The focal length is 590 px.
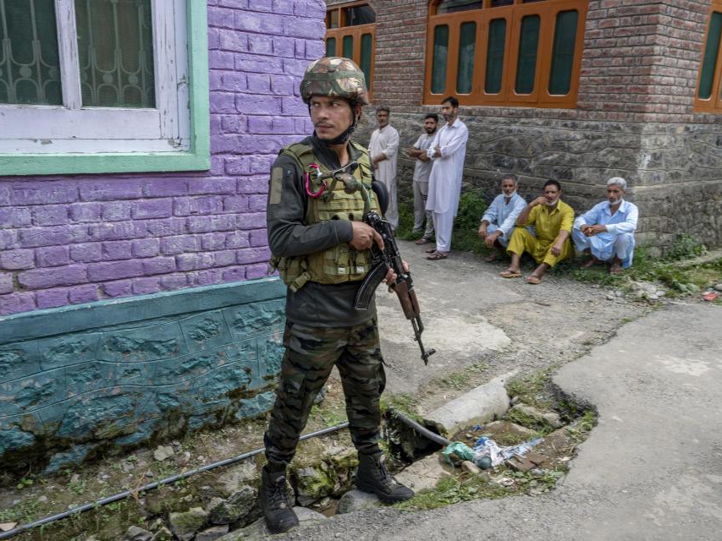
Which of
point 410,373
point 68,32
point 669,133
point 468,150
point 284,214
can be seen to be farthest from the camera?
point 468,150

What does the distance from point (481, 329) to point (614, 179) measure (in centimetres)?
261

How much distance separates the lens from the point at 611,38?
6635 millimetres

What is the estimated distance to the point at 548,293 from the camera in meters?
6.14

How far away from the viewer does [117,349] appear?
3101 mm

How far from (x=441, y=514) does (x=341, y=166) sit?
1.62 m

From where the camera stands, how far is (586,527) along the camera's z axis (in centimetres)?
253

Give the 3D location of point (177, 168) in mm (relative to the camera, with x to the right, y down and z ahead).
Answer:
(-956, -531, 3075)

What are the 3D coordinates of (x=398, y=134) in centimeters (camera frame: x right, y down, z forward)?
(55, -201, 873)

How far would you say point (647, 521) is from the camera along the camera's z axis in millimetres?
2558

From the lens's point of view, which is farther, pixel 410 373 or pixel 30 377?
pixel 410 373

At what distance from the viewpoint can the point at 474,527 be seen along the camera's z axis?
8.38 ft

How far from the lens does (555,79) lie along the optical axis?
7.33 meters

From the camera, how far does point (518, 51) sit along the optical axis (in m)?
7.69

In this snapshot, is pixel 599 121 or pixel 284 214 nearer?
pixel 284 214

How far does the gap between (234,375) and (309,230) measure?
146 cm

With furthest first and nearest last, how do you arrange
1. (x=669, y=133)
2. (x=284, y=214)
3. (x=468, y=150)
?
(x=468, y=150), (x=669, y=133), (x=284, y=214)

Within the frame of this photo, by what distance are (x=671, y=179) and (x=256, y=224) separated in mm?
5648

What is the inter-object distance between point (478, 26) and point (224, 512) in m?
7.25

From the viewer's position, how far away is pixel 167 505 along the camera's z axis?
2.96 meters

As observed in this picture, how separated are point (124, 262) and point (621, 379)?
3245mm

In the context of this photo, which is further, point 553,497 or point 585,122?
point 585,122

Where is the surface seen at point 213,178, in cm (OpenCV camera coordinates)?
(-81, -50, 324)
